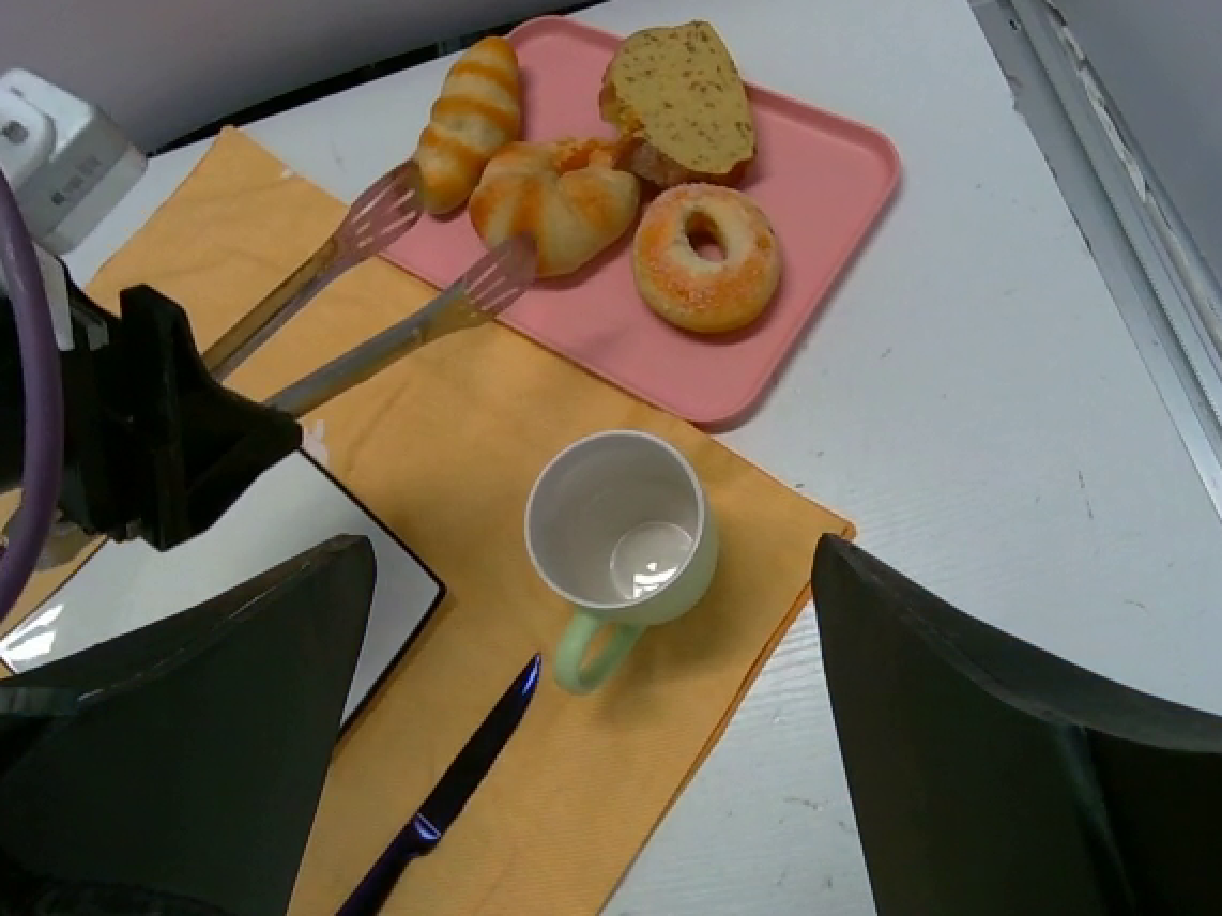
Which way along the image's horizontal axis does the pink tray at (822, 176) need to go to meet the cup? Reply with left or right. left
With the pink tray at (822, 176) as the goal, is the required motion of the bread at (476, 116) to the left or to the right in the image? right
The cup doesn't move. Which direction in the frame, up or down, does the bread have to travel to reach it? down
